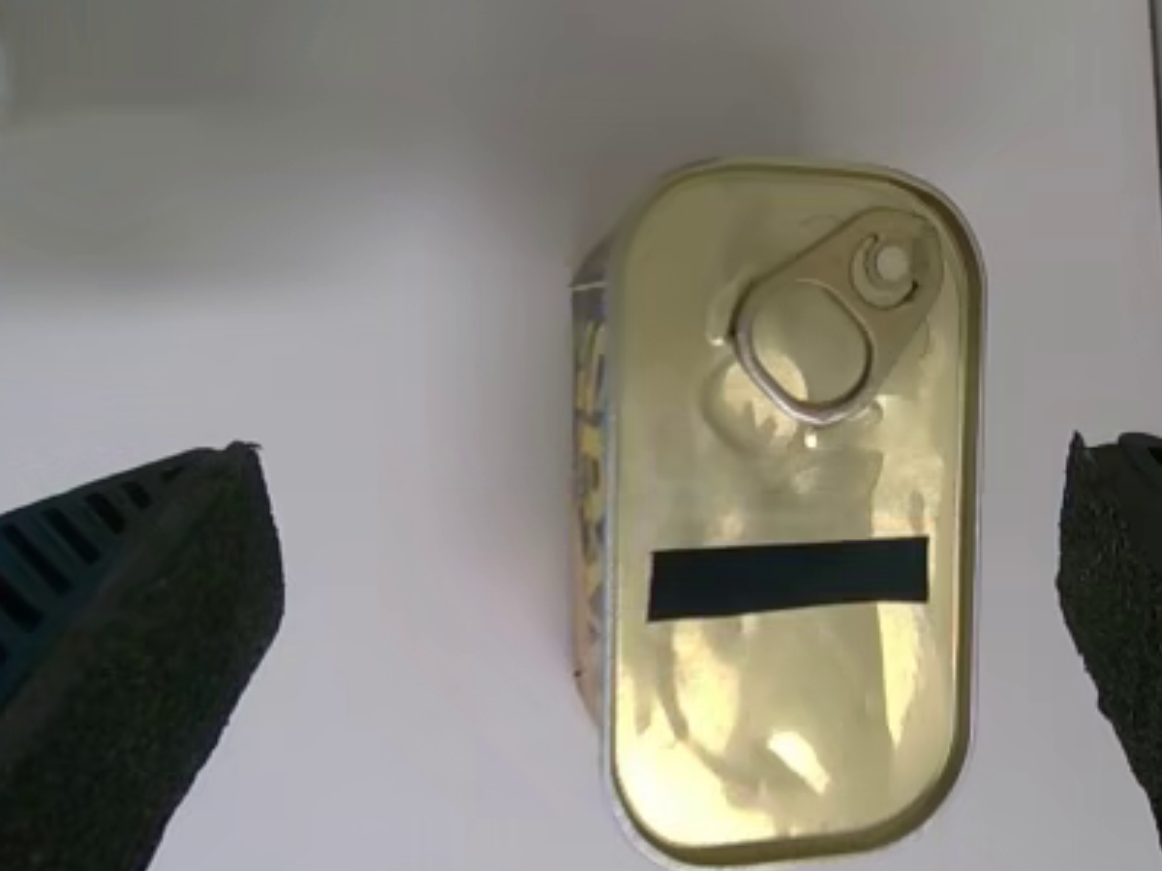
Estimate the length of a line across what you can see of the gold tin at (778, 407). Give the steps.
Actual size: about 9.2 cm
Edges: (778, 164), (778, 860)
Size in pixels = 860 - 164 = 696 px
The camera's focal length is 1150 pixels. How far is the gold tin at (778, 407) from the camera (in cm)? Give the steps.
Distance from the camera = focal length * actual size / size in pixels = 1150 * 9.2 / 696 = 15.2 cm
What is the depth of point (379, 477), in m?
0.190
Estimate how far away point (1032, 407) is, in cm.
22.3
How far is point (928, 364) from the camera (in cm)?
15.4
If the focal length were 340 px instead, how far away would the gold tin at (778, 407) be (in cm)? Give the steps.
Distance from the camera = focal length * actual size / size in pixels = 340 * 9.2 / 696 = 4.5 cm
